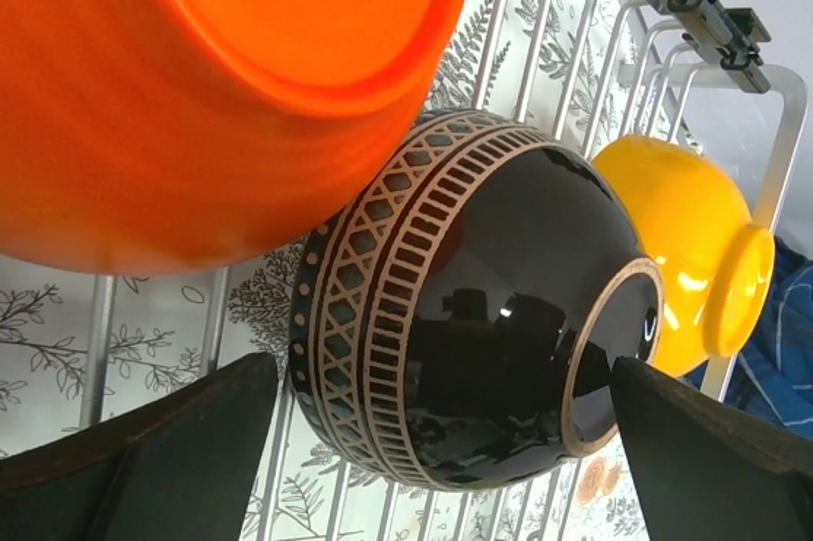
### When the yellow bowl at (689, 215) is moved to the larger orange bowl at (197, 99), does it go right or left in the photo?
left

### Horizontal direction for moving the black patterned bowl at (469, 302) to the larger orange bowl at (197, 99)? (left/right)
left

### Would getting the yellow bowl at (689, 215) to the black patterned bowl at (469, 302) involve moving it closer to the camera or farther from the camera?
closer

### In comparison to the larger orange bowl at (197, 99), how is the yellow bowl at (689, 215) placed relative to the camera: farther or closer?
farther

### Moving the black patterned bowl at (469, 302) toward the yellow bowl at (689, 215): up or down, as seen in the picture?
up

